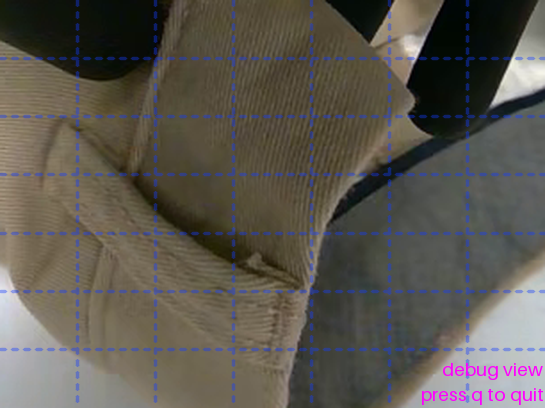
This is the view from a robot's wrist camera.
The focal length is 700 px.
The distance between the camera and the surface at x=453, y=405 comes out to 0.184 metres.
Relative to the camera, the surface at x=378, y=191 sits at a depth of 0.204 metres.
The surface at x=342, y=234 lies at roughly 0.195 metres from the camera.
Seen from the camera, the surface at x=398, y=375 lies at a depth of 0.183 metres.
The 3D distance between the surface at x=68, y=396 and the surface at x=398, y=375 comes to 0.080 metres.
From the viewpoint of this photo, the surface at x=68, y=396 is 0.158 metres away.
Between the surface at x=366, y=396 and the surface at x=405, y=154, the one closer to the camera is the surface at x=366, y=396.
